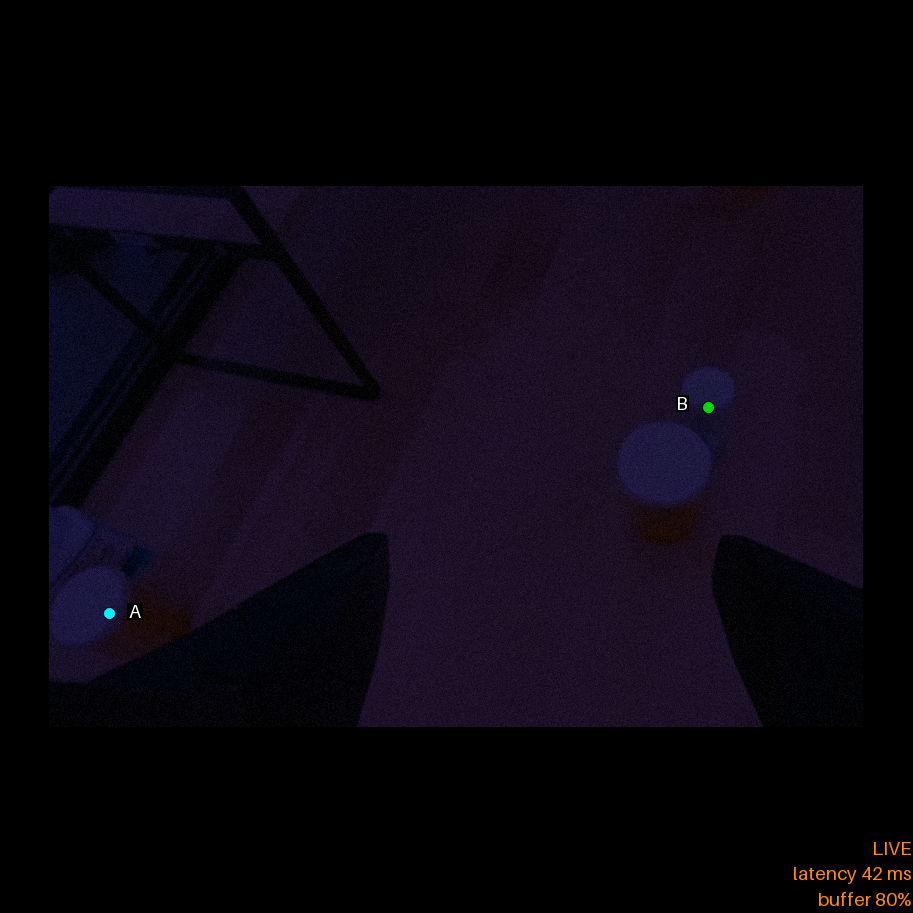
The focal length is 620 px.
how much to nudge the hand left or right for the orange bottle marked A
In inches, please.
left 8.8 inches
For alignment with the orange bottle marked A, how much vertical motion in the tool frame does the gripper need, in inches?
down 5.5 inches
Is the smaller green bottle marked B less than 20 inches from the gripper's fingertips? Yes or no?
yes
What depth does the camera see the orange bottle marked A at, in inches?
13.4 inches
